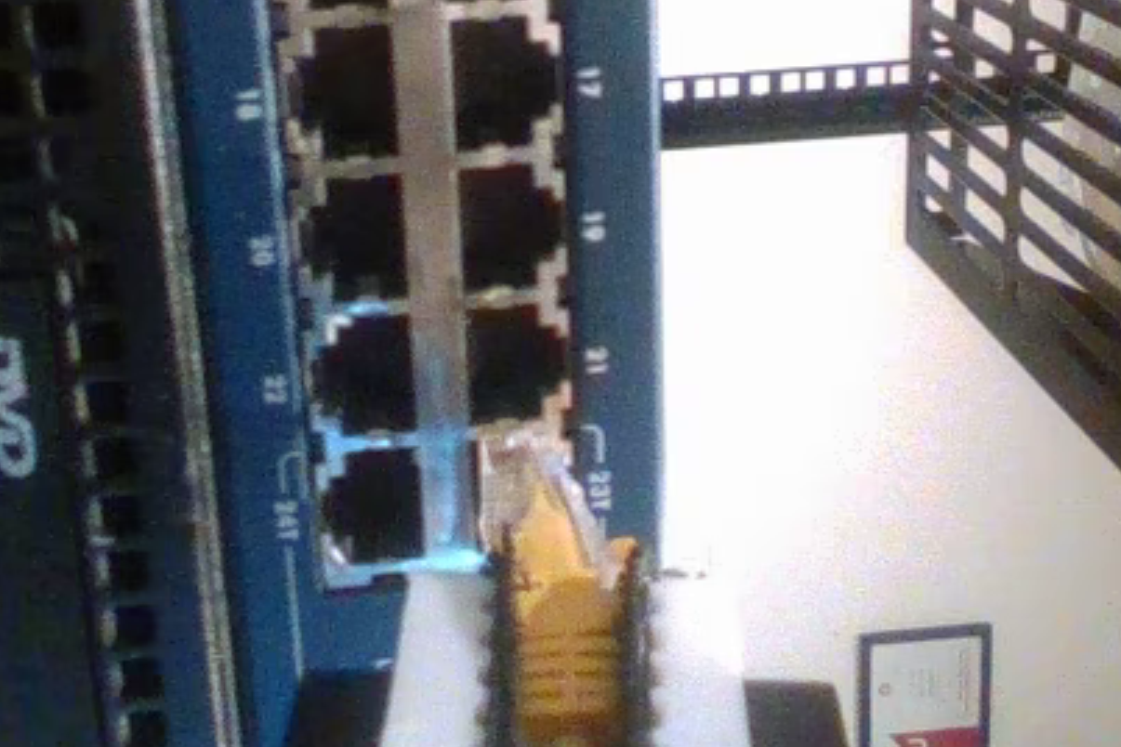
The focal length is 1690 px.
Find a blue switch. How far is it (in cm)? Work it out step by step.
Pixel: (207, 1)
Endpoints: (187, 195), (660, 158)
Span in the image = √((660 − 187)² + (195 − 158)²) = 474 px
Real span ≈ 4.4 cm
Distance from the camera = focal length × real span ÷ span in the image = 1690 × 4.4 ÷ 474 = 15.7 cm
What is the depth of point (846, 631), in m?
2.79
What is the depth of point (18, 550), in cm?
15.2
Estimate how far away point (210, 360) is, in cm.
15.9
